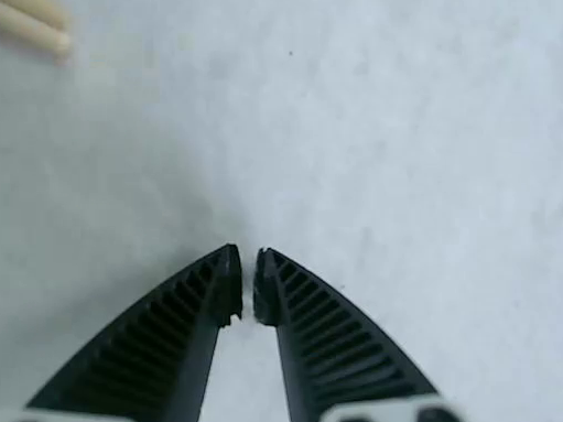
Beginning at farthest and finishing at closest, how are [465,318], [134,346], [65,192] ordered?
[465,318] > [65,192] > [134,346]

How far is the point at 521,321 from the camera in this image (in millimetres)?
190

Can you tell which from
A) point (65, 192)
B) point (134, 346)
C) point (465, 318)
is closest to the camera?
point (134, 346)

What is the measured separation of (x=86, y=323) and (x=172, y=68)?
0.075 metres

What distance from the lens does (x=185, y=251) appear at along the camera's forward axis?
0.475 ft

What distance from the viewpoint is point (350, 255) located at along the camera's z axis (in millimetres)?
162

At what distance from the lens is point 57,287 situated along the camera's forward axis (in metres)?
0.135

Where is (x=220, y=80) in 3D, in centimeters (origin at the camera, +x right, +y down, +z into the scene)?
(-1.7, -3.7, 14.0)

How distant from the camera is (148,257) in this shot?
0.465ft

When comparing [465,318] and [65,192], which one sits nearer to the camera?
[65,192]

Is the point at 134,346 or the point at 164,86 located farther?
the point at 164,86

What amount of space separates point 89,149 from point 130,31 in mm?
33

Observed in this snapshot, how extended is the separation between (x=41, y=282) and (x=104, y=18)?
0.237 ft

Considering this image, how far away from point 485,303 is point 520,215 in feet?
0.111

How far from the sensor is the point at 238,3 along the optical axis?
0.455 feet

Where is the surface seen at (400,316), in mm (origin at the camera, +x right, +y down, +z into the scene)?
(40, 35, 171)

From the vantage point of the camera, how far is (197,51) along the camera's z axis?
136 millimetres

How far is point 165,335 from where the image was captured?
98 mm

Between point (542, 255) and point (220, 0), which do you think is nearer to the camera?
point (220, 0)

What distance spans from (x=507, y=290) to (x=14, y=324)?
6.38 inches

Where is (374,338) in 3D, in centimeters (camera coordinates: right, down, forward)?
(1.7, 2.4, 9.6)

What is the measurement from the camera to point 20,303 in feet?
0.437

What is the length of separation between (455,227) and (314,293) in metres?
0.086
